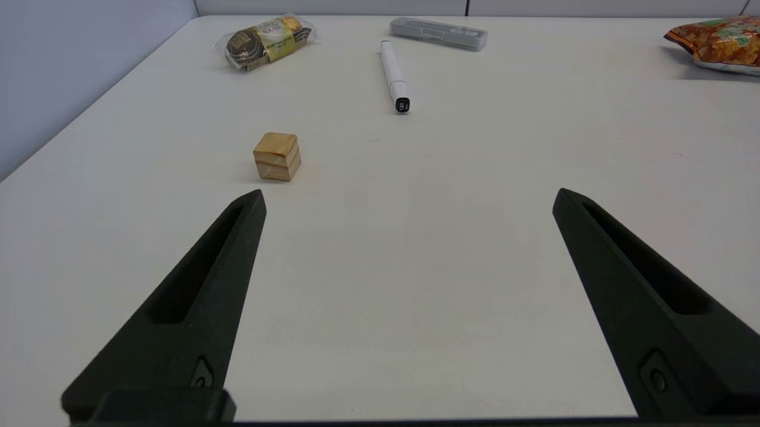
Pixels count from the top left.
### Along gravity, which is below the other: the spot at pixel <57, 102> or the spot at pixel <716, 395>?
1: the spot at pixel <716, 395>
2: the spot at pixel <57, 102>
2

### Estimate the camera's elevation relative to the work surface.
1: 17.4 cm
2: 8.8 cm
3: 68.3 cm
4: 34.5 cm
1

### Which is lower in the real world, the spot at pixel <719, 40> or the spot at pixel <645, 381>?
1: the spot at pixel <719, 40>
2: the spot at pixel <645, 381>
1

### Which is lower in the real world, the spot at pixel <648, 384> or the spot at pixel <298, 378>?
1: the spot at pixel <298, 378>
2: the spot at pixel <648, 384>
1

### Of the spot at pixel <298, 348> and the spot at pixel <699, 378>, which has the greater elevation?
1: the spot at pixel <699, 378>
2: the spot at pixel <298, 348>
1

